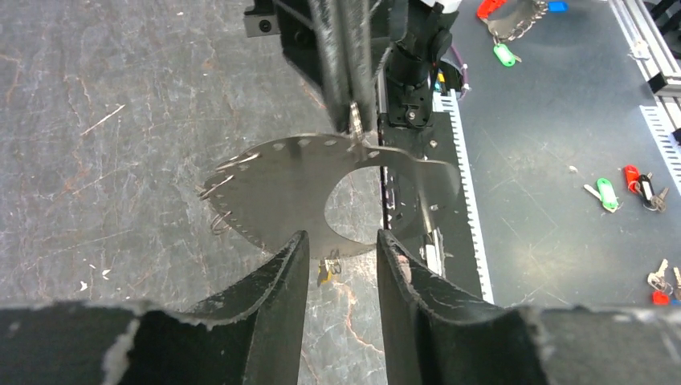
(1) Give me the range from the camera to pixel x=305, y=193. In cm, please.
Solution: Around 14.2 cm.
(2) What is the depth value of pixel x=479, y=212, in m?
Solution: Its depth is about 0.480 m.
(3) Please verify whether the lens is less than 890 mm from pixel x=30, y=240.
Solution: Yes.
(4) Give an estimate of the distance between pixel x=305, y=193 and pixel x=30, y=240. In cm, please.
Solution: Roughly 44.1 cm.
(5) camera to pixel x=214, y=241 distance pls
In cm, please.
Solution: The depth is 42.5 cm.
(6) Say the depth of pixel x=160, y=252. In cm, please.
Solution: It's 41.3 cm away.
